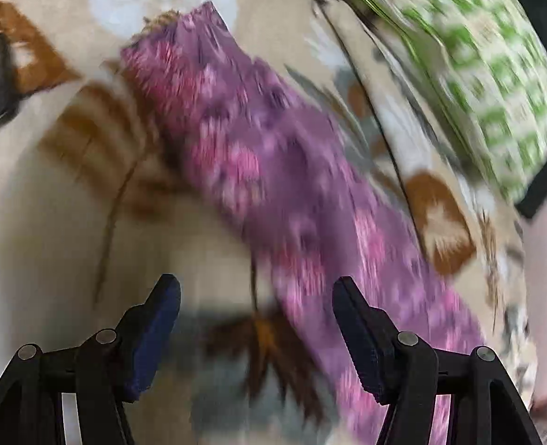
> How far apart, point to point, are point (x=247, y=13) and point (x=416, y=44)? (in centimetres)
18.5 centimetres
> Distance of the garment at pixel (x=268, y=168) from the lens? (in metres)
0.160 metres
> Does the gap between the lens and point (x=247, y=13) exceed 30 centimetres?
no
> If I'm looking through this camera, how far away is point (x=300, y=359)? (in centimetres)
16.2 centimetres
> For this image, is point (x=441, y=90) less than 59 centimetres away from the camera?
yes
